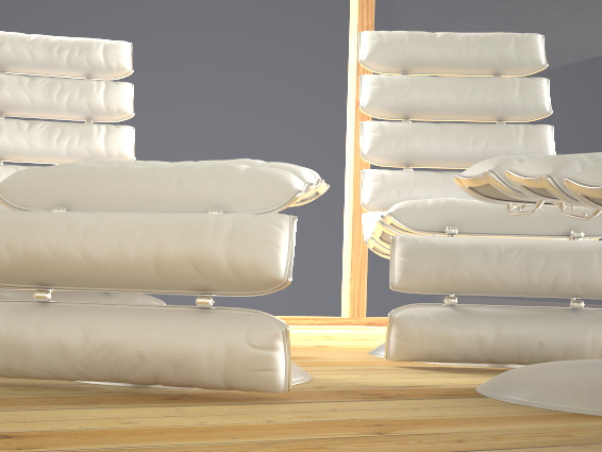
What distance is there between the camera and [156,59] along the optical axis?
3.61 m

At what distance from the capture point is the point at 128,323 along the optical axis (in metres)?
1.50

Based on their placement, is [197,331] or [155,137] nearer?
[197,331]

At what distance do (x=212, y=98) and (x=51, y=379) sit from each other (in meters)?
2.31

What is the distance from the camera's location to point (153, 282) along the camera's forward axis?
4.95 ft

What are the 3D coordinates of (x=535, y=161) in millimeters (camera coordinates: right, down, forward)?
(383, -106, 1606)

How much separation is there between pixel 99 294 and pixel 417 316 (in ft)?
2.57

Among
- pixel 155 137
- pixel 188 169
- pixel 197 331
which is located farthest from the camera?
pixel 155 137

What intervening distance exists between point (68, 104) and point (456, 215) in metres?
1.37

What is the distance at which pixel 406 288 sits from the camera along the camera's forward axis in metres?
2.13

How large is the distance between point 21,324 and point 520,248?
1132mm

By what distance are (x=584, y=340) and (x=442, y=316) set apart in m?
0.31

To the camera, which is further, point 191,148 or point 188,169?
point 191,148

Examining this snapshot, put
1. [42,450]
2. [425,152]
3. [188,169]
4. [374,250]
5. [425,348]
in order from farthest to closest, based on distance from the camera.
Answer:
[425,152]
[374,250]
[425,348]
[188,169]
[42,450]

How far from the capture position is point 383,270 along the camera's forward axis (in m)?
4.05

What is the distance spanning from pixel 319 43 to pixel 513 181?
7.92 feet

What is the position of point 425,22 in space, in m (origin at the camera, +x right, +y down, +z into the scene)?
(0.53, -0.88, 4.19)

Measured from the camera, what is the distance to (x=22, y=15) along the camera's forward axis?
3373mm

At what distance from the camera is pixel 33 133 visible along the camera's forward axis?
2869 mm

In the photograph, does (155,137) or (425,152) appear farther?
(155,137)

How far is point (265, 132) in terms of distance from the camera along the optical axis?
3.81 meters

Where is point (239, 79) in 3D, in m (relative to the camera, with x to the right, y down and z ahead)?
(-0.25, -0.58, 3.77)

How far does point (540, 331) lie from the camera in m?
2.14
